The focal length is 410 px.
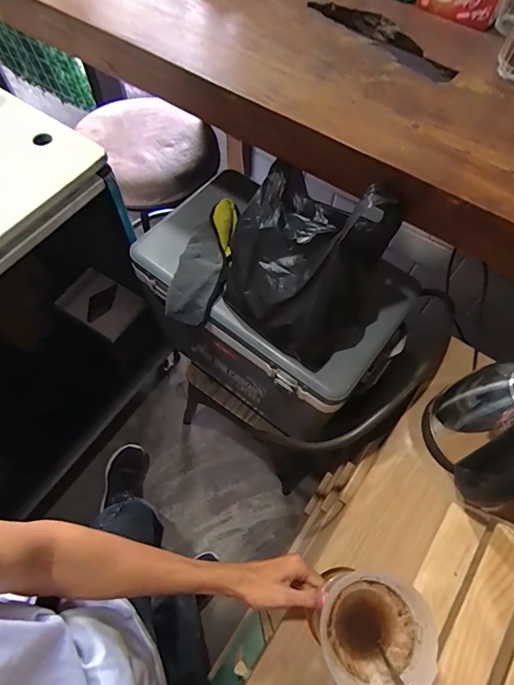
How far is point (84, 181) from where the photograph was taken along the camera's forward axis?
29.10 inches

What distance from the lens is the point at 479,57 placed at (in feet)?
2.023

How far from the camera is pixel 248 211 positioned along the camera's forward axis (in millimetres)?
633

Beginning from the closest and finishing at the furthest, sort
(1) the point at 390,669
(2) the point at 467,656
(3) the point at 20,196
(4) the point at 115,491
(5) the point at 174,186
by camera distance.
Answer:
(1) the point at 390,669 < (2) the point at 467,656 < (3) the point at 20,196 < (5) the point at 174,186 < (4) the point at 115,491

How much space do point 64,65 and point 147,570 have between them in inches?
56.52

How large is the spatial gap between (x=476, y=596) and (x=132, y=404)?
1090mm

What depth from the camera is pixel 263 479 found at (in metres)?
1.335

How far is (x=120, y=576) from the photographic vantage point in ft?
1.441

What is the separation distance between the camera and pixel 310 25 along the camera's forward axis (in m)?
0.663

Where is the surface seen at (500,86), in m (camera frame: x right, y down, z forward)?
(0.348, -0.365, 0.587)

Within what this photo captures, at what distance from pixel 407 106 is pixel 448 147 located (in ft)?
0.278

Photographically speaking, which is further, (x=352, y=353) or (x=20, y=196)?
(x=20, y=196)

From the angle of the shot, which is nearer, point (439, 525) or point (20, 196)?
point (439, 525)

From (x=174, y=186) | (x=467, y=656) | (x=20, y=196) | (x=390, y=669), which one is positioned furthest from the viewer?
(x=174, y=186)

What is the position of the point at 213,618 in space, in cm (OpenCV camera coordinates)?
(-12.7, 80.4, 120.3)

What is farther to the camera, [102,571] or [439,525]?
[439,525]

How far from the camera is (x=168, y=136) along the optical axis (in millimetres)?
1017

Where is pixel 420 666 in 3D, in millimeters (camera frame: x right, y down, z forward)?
(166, 328, 415)

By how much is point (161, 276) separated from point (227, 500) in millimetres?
826

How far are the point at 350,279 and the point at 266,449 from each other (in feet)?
2.852

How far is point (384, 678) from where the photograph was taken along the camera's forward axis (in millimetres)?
418

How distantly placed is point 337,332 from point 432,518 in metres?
0.321

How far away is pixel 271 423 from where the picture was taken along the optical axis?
1.018 meters
